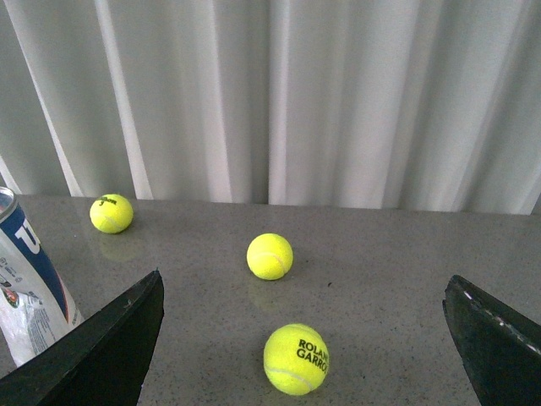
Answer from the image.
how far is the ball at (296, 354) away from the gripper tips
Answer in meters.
0.259m

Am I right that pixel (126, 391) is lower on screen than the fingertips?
yes

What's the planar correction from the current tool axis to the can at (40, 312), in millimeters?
207mm left and 153mm down

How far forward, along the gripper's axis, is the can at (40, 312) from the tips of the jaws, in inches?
5.0in

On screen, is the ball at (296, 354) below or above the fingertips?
below

